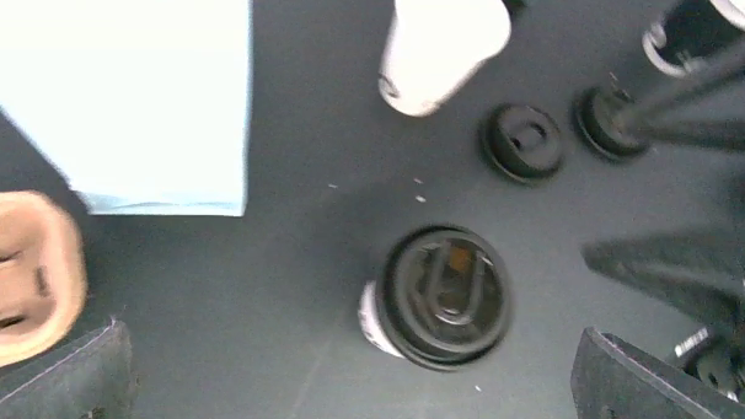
Q: how far in front of the tool tip is the brown cup carrier located at (22, 279), along the approach
A: about 0.20 meters
Q: Where's the black lid located at (443, 296) relative to the claw, left or right?
A: right
Q: Give the along-axis distance from the fingertip plane to the black lid located at (443, 296).
A: about 0.16 meters
Q: Tell me whether the brown cup carrier located at (22, 279) sits left of the fingers. Answer yes or no.
A: yes
